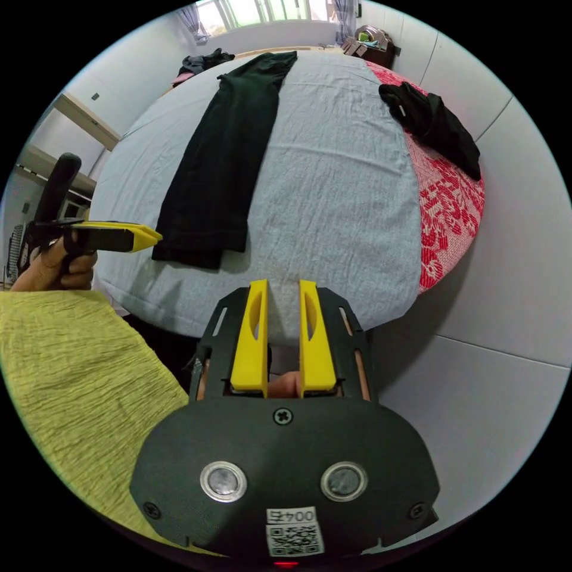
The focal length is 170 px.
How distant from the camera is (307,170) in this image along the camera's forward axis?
0.241 meters

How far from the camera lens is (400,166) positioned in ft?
0.733

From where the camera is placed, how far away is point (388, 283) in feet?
0.717

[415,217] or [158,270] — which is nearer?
[415,217]

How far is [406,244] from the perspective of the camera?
21.6 centimetres

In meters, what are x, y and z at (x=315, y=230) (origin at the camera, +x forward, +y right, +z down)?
(0.234, 0.042, -0.088)

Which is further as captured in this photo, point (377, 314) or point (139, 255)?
point (139, 255)

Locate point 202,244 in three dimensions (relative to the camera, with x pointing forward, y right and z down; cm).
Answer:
(24.2, -13.6, -7.4)

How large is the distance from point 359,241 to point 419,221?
0.409ft

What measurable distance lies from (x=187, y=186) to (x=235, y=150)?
4.69 inches

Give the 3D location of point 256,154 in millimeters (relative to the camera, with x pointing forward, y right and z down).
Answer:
(250, -58, -257)

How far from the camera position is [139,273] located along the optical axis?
262 millimetres

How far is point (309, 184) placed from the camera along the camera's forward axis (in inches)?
9.39

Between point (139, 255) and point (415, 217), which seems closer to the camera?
point (415, 217)

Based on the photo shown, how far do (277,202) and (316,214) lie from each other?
2.51 inches

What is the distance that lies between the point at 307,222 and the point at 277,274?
0.091m

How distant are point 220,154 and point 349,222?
0.943 feet

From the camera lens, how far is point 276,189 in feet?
0.797

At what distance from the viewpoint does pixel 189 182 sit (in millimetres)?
256

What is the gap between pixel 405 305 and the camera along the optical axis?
8.54 inches

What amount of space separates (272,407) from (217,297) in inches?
8.65
